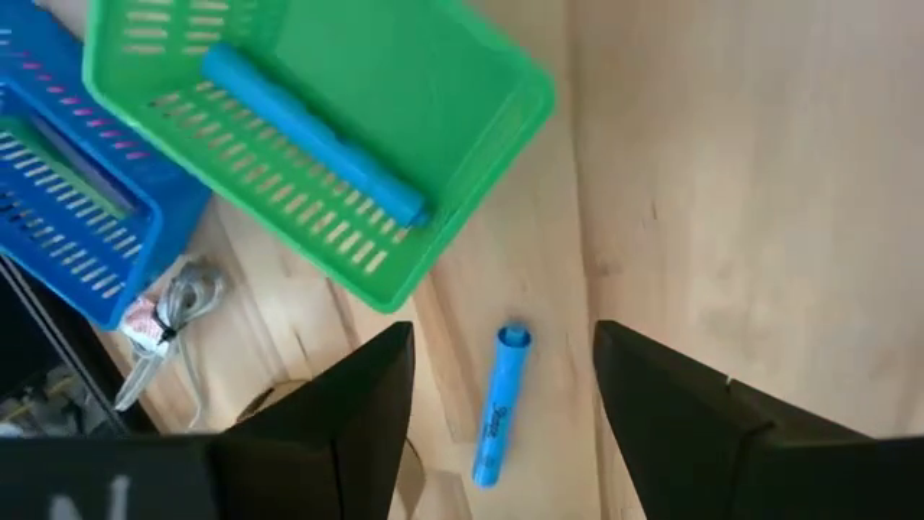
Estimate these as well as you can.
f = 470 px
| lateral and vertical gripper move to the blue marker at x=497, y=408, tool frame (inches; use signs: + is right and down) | 0.3, 4.2 |
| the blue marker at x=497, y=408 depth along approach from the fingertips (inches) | 4.6 |
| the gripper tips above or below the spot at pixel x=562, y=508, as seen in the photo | above |
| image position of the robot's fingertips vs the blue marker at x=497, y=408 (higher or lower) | higher |
